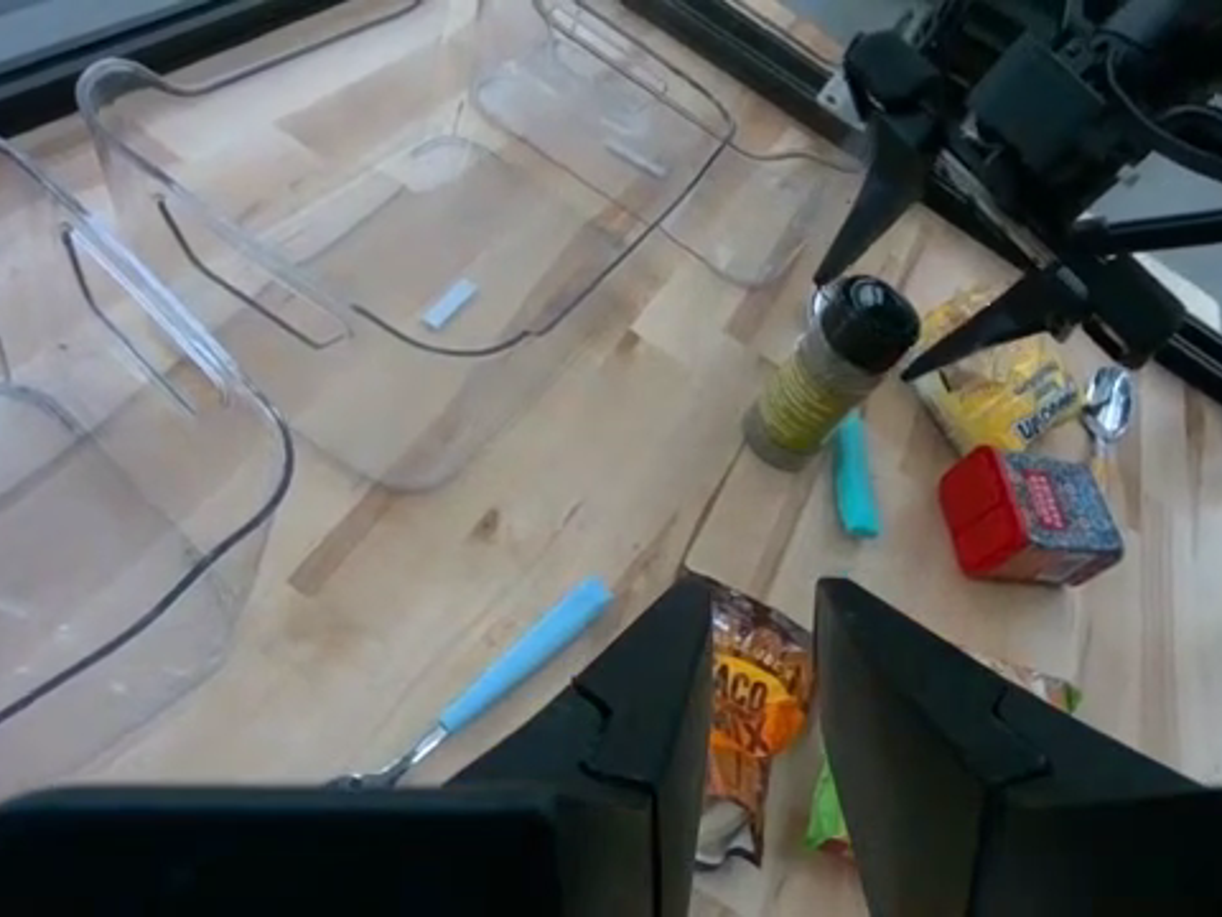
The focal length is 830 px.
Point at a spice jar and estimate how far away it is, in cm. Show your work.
Pixel: (818, 370)
Opposite edges: (751, 445), (892, 288)
Apparent size = √((892 − 751)² + (445 − 288)²) = 211 px
Actual size ≈ 11.0 cm
Depth = focal length × actual size / apparent size = 830 × 11.0 / 211 = 43.3 cm
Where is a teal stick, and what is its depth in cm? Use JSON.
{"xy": [851, 477], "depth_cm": 45.1}
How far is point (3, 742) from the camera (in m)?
0.25
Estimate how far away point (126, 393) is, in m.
0.33
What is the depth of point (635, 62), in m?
0.62
